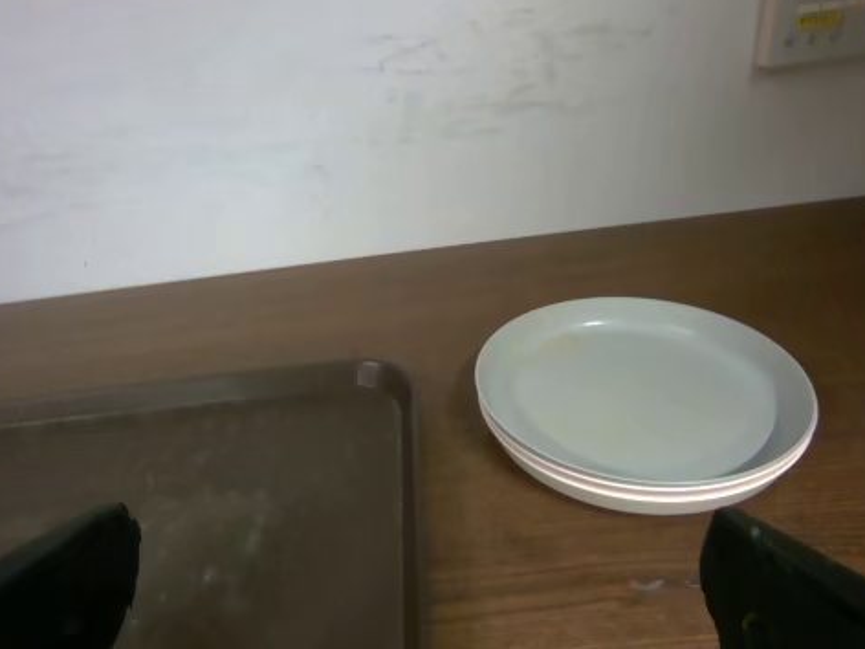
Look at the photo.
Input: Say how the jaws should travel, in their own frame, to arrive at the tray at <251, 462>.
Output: 0.103 meters left, 0.164 meters down, 0.224 meters forward
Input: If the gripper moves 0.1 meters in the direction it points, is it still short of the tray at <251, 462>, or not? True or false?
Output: true
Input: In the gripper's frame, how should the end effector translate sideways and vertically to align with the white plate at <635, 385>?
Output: 0.138 meters right, 0.126 meters down
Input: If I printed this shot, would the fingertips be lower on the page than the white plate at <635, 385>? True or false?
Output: true
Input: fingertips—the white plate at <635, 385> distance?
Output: 0.317 meters
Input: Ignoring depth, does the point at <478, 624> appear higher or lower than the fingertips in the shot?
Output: lower
